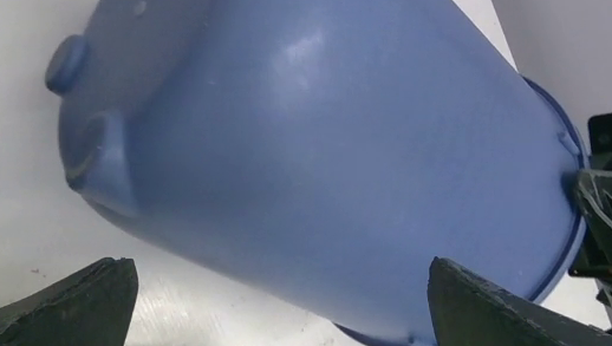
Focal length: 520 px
Seen from the camera, which is farther off, the spot at (529, 46) or the spot at (443, 236)? spot at (529, 46)
Judging from the image, how far is the spot at (529, 46) from the spot at (26, 19)? Use metres. Number only. 0.599
how much behind the spot at (288, 119) is the spot at (503, 144)
Use metres. Number only. 0.093
